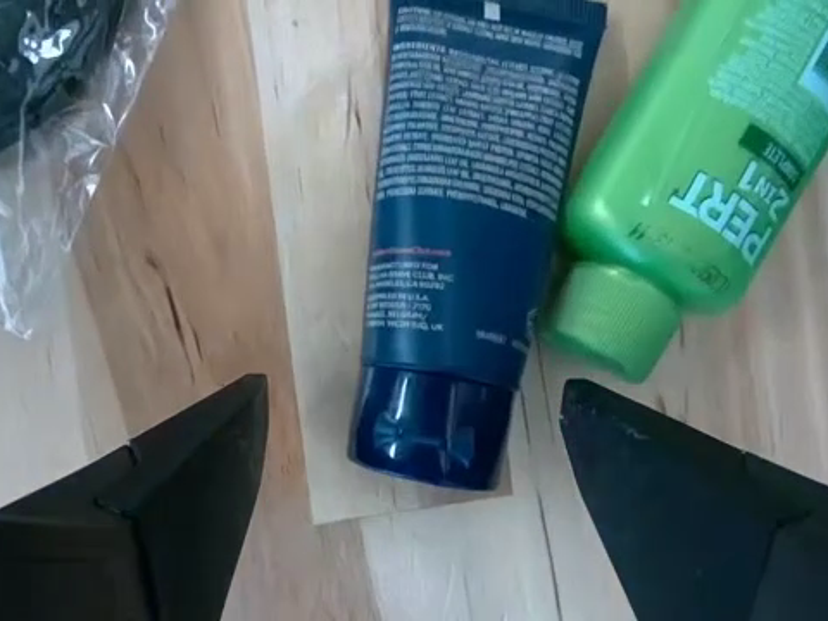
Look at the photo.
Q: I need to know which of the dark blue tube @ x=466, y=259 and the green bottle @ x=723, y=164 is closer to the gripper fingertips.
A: dark blue tube
